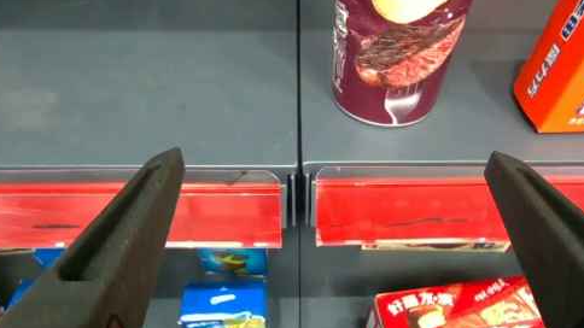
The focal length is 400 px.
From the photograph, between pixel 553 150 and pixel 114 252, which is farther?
pixel 553 150

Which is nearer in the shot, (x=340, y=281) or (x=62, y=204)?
(x=62, y=204)

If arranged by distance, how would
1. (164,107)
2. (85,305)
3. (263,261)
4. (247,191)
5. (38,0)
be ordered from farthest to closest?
(263,261) > (38,0) > (164,107) > (247,191) > (85,305)

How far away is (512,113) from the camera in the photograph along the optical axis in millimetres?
241

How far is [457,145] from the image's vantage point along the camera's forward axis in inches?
8.85

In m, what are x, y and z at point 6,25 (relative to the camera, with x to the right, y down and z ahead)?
(-0.221, -0.107, 0.316)

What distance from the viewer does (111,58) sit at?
0.29 m

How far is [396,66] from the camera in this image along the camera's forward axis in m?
0.20

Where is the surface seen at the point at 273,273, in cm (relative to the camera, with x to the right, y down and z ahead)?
(-2.9, 17.0, 60.9)

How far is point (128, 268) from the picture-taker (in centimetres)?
8.4

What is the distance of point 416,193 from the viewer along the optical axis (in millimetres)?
212

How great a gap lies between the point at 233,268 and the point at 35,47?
385mm

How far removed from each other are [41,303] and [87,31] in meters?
0.29

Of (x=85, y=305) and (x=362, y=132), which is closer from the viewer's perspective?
(x=85, y=305)

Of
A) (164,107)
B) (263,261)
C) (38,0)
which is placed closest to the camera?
(164,107)

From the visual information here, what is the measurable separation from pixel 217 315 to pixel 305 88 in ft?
1.00

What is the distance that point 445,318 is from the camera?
45.0 centimetres

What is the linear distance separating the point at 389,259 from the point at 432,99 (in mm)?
434

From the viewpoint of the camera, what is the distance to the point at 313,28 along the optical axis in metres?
0.30

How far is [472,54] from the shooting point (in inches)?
11.03

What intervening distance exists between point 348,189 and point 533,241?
0.12m

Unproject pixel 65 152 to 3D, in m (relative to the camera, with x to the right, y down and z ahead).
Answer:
(-0.130, -0.006, 0.231)

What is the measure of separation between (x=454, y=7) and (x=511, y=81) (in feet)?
0.36
